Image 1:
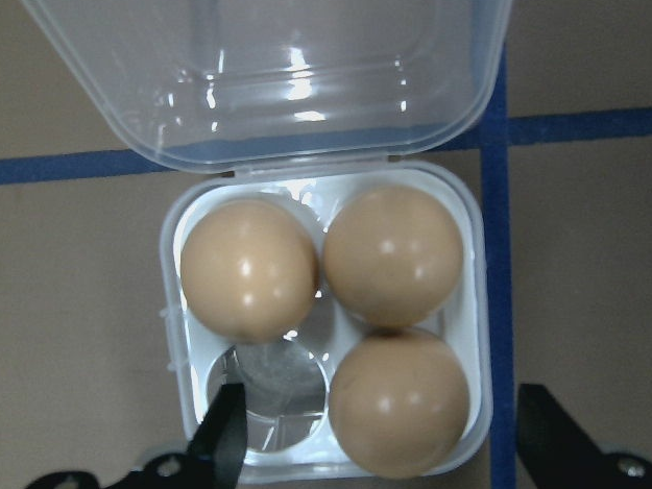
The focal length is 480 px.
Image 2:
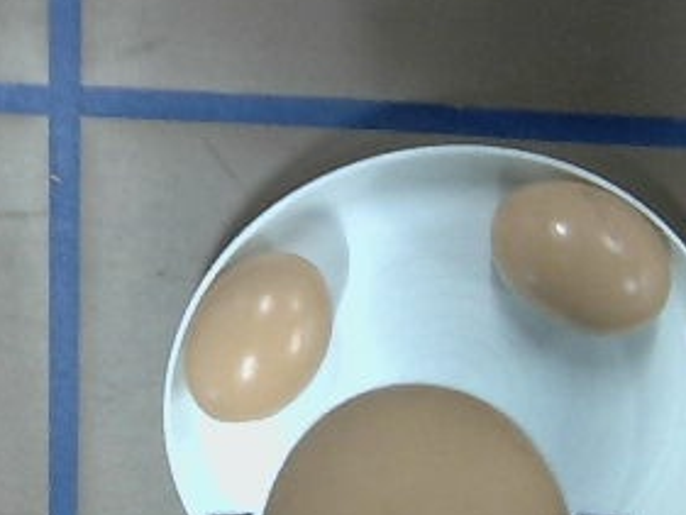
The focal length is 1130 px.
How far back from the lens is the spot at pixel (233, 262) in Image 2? Around 0.33 m.
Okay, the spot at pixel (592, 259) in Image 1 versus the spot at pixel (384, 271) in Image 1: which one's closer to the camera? The spot at pixel (384, 271) in Image 1.
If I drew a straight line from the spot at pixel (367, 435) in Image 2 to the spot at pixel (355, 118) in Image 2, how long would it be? Around 0.19 m.
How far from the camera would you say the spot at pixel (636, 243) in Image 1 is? Around 0.18 m.
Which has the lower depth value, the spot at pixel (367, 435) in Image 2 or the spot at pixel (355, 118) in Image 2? The spot at pixel (367, 435) in Image 2.
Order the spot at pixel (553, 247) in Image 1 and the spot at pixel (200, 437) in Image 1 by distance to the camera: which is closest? The spot at pixel (200, 437) in Image 1.
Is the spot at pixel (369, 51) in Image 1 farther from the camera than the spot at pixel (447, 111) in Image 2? No.
